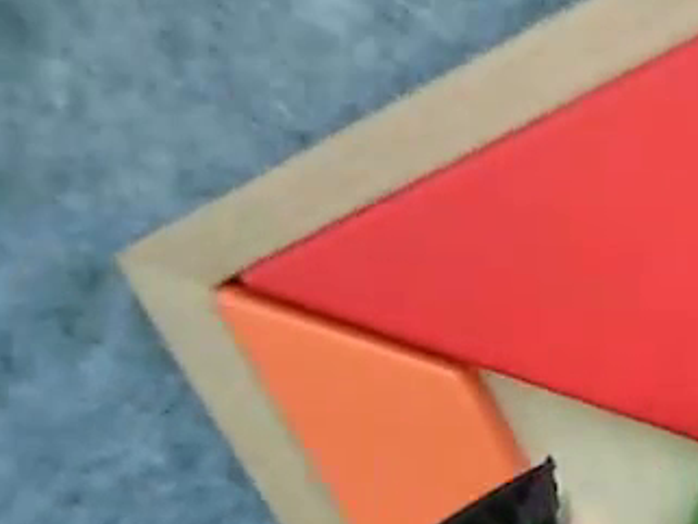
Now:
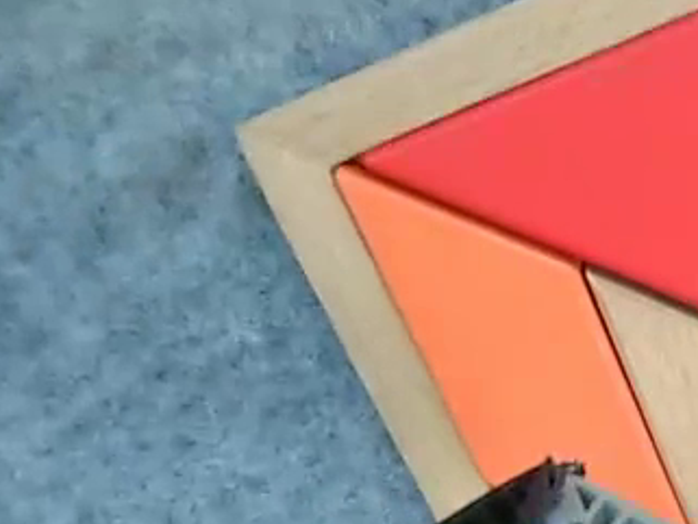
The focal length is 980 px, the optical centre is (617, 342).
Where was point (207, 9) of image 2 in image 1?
[89, 140]
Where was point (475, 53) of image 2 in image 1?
[342, 166]
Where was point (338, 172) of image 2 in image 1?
[220, 292]
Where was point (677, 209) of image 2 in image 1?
[555, 306]
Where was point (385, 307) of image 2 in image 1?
[275, 421]
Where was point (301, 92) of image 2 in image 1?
[185, 214]
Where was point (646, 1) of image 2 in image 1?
[504, 104]
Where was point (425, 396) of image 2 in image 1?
[322, 508]
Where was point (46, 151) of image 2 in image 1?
out of view
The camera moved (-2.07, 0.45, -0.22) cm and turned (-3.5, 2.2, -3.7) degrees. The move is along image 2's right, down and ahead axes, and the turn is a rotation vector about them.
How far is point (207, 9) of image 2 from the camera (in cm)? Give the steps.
In image 1: (89, 140)
Lens distortion: small
Without the rotation = (89, 140) rotated by (3.5, -2.2, 3.7) degrees = (47, 35)
Shift in x = 47 - 207 = -160 px
Pixels from centre = 47 - 617 = -570 px
Depth = (focal length * move right - pixels from centre * move ahead) / shift = (980 * (-2.07) - (-570) * (-0.22)) / (-160) = (-2028.6 - 125.4) / (-160) = -2154 / (-160) = 13.5 cm
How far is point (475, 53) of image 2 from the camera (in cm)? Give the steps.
In image 1: (342, 166)
Lens distortion: small
Without the rotation = (342, 166) rotated by (3.5, -2.2, 3.7) degrees = (311, 82)
Shift in x = 311 - 475 = -164 px
Pixels from centre = 311 - 617 = -306 px
Depth = (focal length * move right - pixels from centre * move ahead) / shift = (980 * (-2.07) - (-306) * (-0.22)) / (-164) = (-2028.6 - 67.32) / (-164) = -2095.92 / (-164) = 12.8 cm
